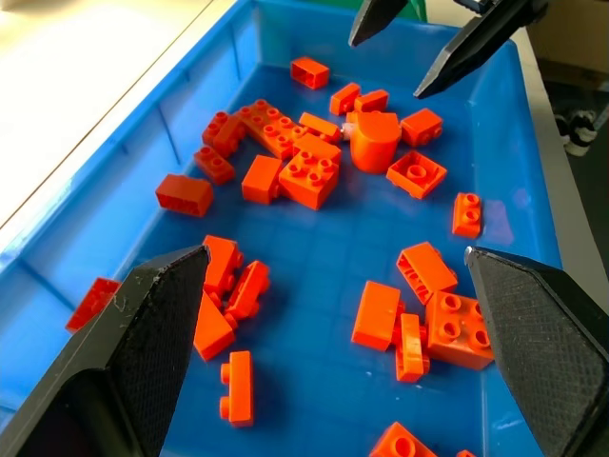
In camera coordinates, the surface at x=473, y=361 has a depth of 0.183m.
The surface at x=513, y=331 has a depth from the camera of 0.080m.
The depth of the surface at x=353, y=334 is 0.190m.
